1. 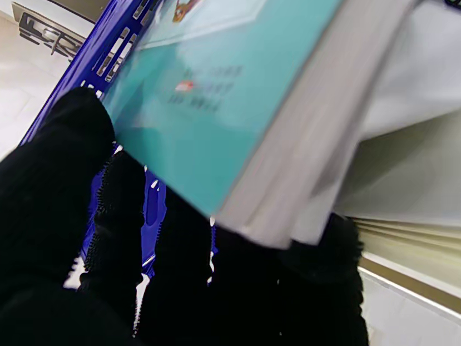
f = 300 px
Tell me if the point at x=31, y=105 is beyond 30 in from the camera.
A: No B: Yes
A: No
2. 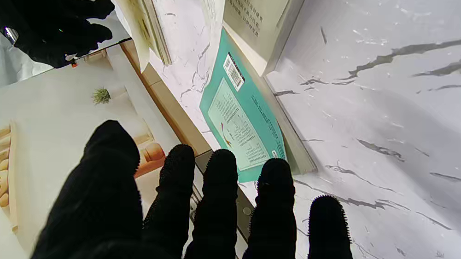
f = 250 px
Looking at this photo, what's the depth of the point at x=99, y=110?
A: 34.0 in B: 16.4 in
A: 34.0 in
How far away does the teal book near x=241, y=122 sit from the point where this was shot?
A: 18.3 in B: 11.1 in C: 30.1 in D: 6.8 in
B: 11.1 in
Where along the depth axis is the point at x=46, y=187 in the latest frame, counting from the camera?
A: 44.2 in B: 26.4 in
B: 26.4 in
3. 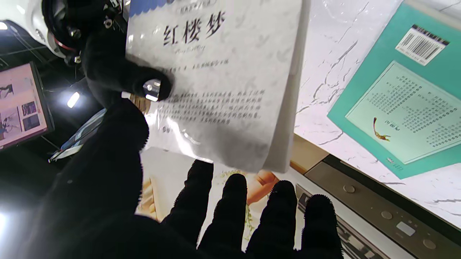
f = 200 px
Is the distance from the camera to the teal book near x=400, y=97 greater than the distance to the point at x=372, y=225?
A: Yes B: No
B: No
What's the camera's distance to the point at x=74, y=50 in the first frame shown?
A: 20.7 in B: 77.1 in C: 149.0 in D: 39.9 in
A: 20.7 in
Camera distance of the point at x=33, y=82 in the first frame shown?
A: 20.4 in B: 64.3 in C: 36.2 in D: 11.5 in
A: 20.4 in
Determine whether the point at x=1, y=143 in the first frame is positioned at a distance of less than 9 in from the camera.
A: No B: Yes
A: No
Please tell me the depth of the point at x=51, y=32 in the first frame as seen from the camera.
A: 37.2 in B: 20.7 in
B: 20.7 in
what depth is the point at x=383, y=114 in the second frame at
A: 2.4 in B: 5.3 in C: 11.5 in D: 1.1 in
B: 5.3 in
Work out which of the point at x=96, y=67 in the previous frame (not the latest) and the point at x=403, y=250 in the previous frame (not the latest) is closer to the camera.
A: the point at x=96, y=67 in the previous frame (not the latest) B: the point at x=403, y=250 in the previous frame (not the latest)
B: the point at x=403, y=250 in the previous frame (not the latest)
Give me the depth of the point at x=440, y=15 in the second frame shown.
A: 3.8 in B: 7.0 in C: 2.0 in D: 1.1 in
A: 3.8 in
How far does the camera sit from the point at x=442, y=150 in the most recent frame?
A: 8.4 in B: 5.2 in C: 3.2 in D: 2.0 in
A: 8.4 in
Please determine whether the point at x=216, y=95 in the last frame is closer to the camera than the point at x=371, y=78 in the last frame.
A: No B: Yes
B: Yes
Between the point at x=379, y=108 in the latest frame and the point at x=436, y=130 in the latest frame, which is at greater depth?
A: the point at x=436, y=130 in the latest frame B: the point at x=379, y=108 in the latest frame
B: the point at x=379, y=108 in the latest frame
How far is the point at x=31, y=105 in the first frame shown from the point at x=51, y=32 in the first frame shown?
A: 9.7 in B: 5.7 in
B: 5.7 in
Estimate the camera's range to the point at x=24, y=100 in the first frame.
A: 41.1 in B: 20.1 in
B: 20.1 in
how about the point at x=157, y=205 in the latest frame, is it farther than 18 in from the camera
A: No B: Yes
B: Yes
